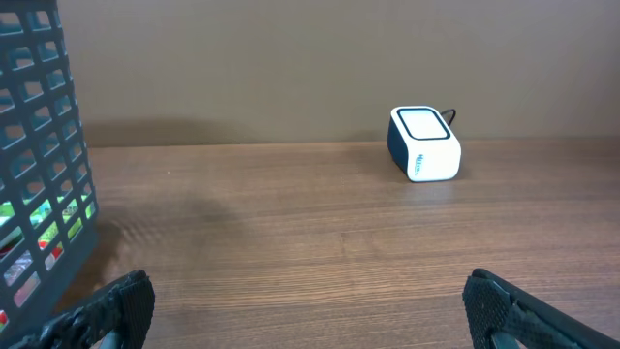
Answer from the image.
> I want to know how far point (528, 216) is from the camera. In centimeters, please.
That's 42.5 cm.
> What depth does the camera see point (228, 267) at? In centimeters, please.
About 33.6 cm.
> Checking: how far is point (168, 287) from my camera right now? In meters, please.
Its depth is about 0.310 m.
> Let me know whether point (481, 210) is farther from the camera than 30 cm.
yes
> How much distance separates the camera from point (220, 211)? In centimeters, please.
Maybe 42.2 cm.
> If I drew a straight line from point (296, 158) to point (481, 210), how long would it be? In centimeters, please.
It comes to 30.5 cm.
